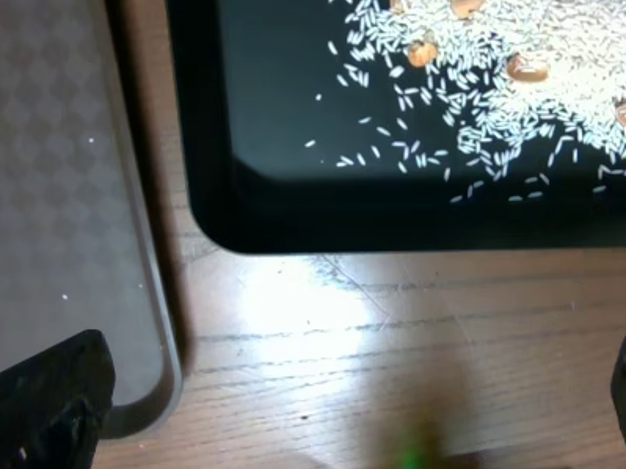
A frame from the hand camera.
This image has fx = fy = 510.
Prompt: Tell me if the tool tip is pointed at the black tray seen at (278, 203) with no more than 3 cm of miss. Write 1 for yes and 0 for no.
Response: 0

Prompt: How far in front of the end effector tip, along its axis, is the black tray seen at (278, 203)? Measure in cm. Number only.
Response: 16.2

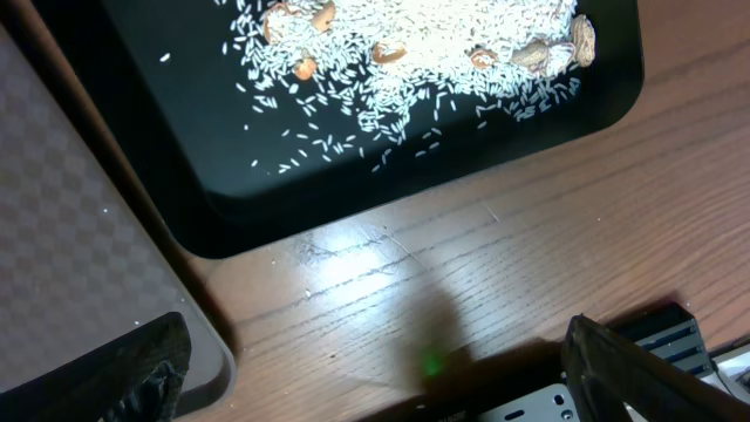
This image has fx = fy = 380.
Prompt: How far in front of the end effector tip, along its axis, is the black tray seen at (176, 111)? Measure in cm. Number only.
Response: 16.4

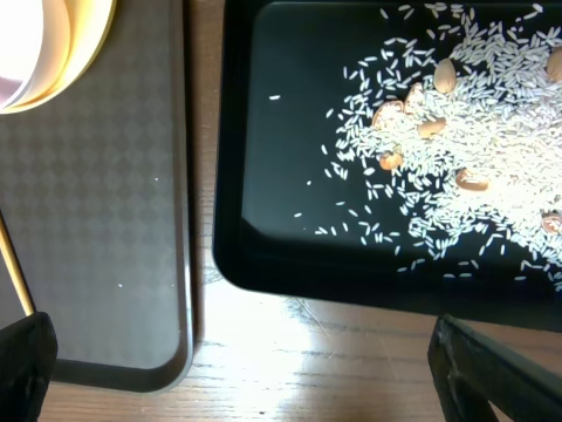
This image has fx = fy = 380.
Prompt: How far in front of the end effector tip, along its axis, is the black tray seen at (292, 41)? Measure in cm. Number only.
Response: 18.7

